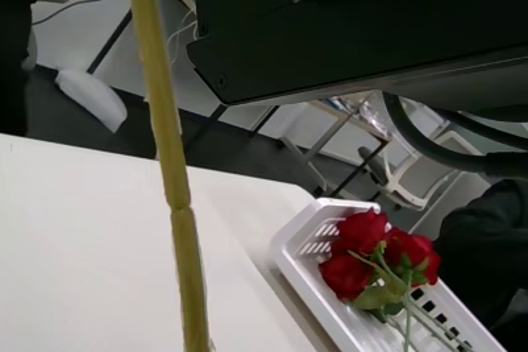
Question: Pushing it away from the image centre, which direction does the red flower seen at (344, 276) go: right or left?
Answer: right

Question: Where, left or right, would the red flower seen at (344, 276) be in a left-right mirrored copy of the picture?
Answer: left

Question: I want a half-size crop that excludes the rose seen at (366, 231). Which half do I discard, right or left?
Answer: right

